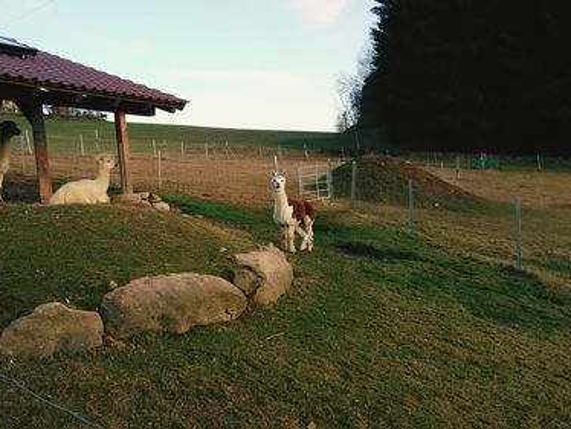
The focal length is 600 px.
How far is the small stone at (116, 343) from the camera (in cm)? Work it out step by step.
Edge pixels: (103, 339), (126, 345)
Physical size ~ 24.5 cm
Apparent size = sqrt((126 - 103)**2 + (345 - 339)**2) = 24 px
Distance = focal length * physical size / apparent size = 600 * 24.5 / 24 = 612.5 cm
